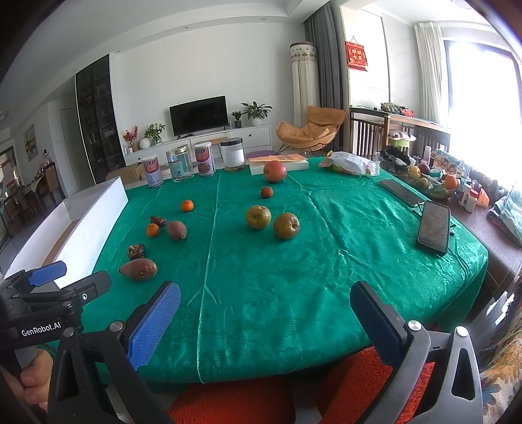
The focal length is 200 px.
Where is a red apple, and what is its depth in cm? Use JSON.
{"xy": [274, 171], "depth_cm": 56.6}
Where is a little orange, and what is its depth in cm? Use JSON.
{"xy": [187, 205], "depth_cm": 48.6}
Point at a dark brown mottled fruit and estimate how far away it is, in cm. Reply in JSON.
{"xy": [138, 270], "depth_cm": 28.2}
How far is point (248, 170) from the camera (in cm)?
73.1
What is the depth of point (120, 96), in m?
2.07
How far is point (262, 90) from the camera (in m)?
2.57
